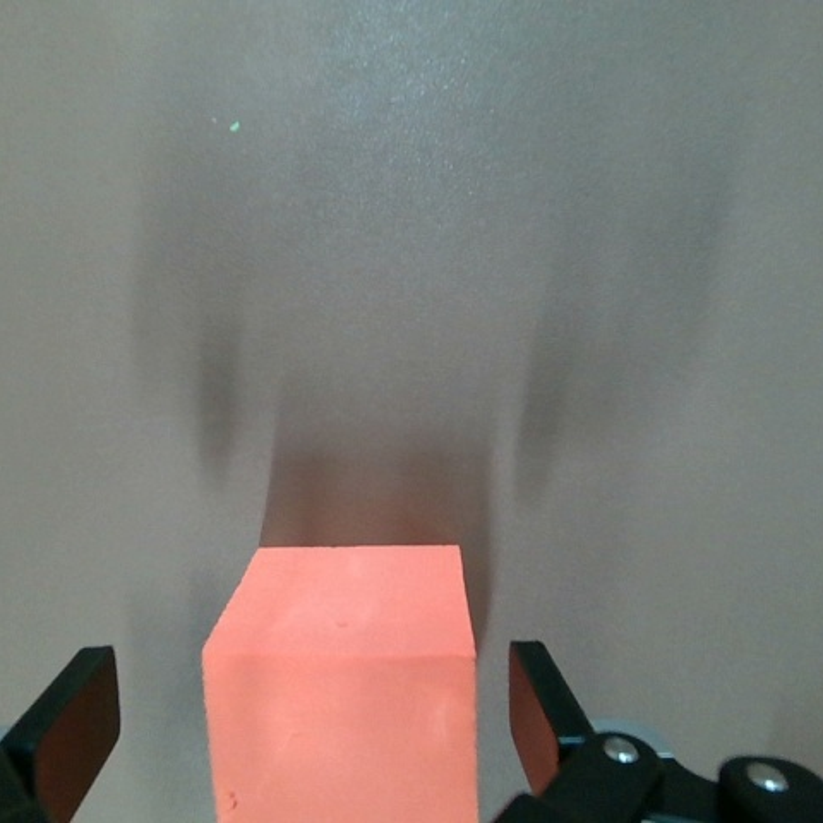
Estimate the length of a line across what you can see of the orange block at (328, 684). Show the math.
Physical span ~ 5.9 cm
Edge pixels: (204, 684), (474, 684)
Span in pixels = 474 - 204 = 270 px
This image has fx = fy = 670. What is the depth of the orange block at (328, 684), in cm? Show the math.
Depth = focal length * physical span / span in pixels = 670 * 5.9 / 270 = 14.6 cm
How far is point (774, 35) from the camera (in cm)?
16.4
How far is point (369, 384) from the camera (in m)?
0.19
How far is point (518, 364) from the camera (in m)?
0.19
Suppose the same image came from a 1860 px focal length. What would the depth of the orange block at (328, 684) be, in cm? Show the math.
Depth = focal length * physical span / span in pixels = 1860 * 5.9 / 270 = 40.6 cm
